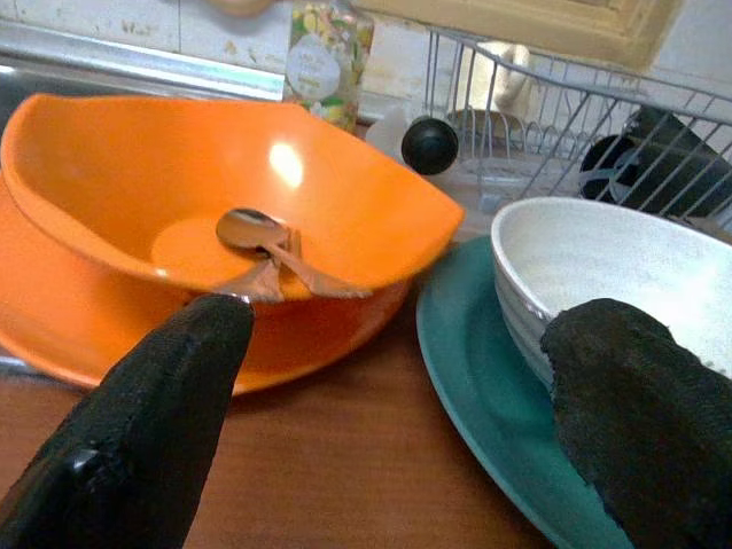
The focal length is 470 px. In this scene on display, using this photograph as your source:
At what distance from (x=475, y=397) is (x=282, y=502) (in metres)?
0.08

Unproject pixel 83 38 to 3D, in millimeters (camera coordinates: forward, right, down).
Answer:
(529, -326, -273)

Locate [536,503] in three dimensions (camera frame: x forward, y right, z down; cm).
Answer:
(13.6, 5.0, 6.7)

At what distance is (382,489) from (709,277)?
0.20 metres

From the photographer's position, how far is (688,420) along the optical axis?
6.2 centimetres

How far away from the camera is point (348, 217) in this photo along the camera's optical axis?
262mm

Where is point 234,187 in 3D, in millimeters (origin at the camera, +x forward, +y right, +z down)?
(277, -79, -52)

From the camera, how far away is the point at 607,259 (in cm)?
24.7

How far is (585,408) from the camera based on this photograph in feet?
0.27

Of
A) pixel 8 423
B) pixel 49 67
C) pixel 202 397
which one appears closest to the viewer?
pixel 202 397

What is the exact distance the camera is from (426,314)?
7.77 inches

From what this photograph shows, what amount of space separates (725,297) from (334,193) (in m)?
0.21

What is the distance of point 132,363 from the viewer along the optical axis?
0.07 meters

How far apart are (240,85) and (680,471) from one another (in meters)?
0.56

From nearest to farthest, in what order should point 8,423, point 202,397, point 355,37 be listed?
1. point 202,397
2. point 8,423
3. point 355,37

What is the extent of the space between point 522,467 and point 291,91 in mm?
410

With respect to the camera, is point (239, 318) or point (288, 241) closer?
point (239, 318)

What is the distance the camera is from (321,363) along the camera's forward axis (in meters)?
0.19

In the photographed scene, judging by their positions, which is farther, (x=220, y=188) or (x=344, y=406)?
(x=220, y=188)

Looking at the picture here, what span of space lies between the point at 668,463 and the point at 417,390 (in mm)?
141

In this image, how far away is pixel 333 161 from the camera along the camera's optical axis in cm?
28.1

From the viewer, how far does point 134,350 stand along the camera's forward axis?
0.238ft

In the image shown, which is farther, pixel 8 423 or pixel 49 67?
pixel 49 67
